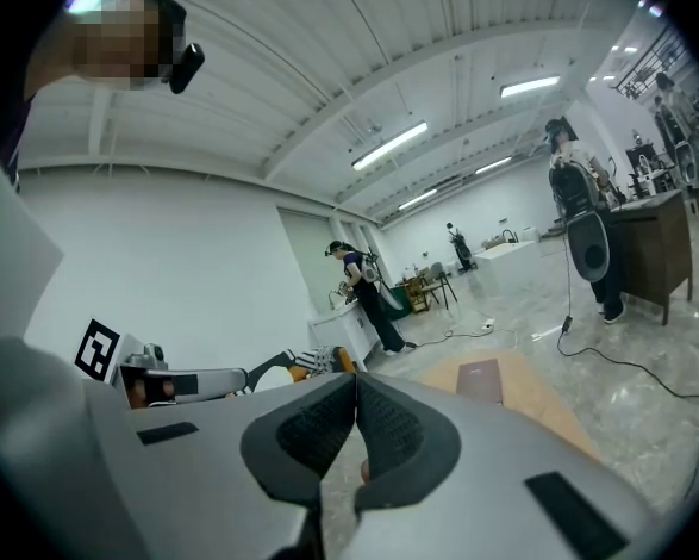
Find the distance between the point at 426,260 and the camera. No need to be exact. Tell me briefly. 522 cm or so.
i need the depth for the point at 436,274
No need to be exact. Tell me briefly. Approximately 314 cm.
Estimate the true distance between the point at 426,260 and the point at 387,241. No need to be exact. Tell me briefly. Somewhere around 138 cm.
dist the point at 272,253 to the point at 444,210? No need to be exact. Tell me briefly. Close to 499 cm.
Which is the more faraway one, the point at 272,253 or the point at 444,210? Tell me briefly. the point at 444,210
